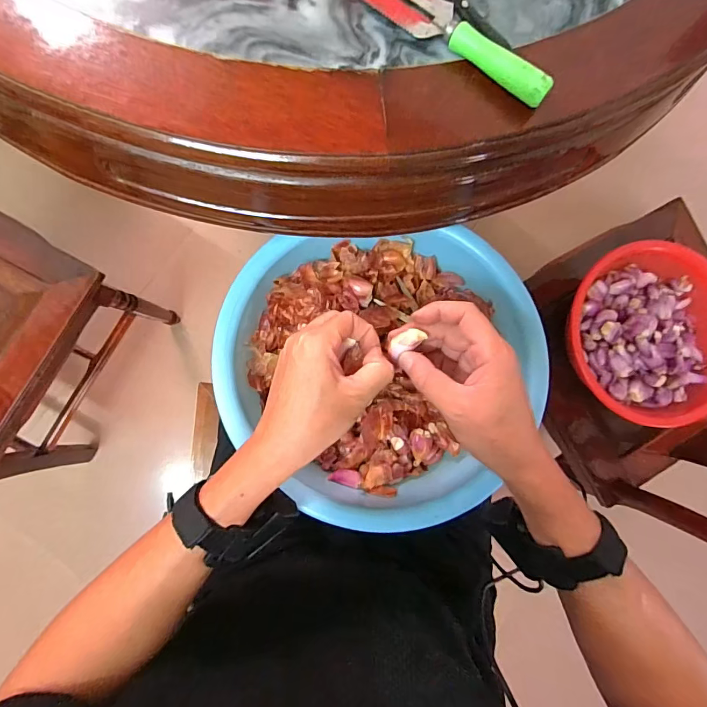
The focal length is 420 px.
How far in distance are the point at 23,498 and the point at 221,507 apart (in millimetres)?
1047

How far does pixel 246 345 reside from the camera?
469mm

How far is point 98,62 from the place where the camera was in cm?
33.9

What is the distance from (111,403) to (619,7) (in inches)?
45.14

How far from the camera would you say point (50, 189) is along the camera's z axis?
1.03 metres

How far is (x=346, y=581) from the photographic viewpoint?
427 mm

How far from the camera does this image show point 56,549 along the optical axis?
106.9 cm

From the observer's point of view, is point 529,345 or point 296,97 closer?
point 296,97

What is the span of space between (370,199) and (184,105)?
0.17 meters

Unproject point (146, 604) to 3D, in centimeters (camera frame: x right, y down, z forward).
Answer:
(-14.5, 17.5, 29.7)

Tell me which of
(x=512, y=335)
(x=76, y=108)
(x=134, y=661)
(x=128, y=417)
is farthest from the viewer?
(x=128, y=417)

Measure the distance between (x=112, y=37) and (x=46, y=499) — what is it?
108.2 centimetres

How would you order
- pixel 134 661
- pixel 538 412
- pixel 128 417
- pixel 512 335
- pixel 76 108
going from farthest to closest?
pixel 128 417, pixel 512 335, pixel 538 412, pixel 76 108, pixel 134 661

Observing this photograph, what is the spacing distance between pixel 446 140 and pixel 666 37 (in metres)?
0.23

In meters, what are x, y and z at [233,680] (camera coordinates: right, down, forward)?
(-0.087, 0.237, 0.308)

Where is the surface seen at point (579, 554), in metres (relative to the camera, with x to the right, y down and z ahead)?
(0.161, 0.143, 0.302)

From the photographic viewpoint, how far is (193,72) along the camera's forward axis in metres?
0.34

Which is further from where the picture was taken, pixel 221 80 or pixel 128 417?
pixel 128 417

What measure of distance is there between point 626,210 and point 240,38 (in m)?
1.28

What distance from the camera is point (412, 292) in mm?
508

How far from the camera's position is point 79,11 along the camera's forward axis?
0.34 meters

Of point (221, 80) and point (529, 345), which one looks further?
point (529, 345)

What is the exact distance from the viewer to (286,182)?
387mm
